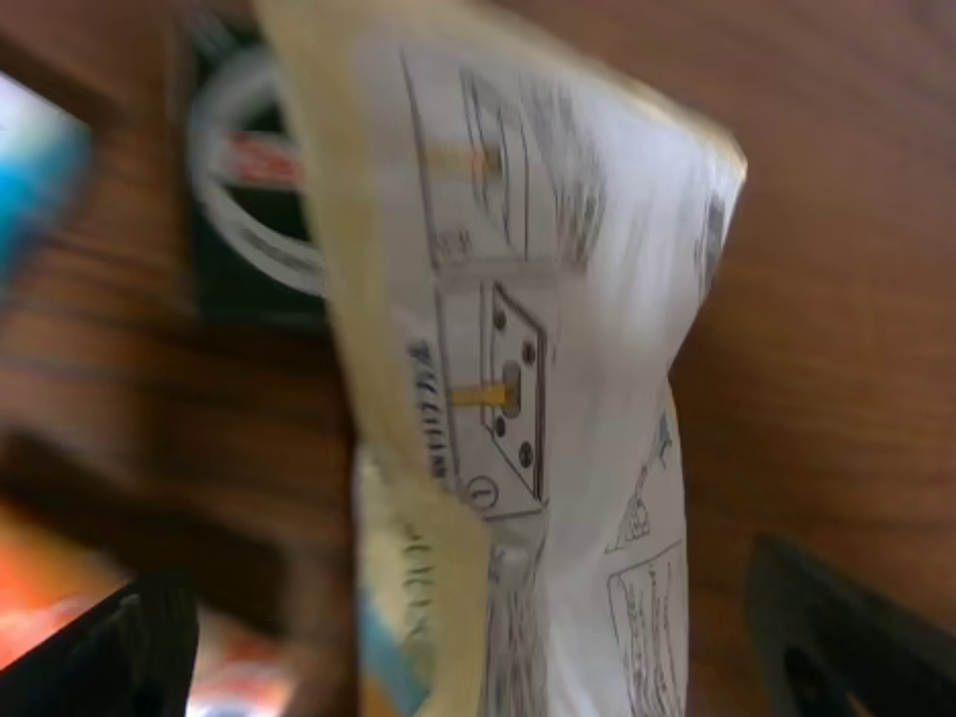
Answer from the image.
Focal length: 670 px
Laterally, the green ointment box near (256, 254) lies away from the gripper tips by 39 mm to the left.
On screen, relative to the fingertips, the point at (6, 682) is lower.
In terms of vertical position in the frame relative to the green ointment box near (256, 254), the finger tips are further down.
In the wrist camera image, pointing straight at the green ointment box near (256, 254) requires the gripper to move up.
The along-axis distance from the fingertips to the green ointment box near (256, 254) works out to 59 mm.
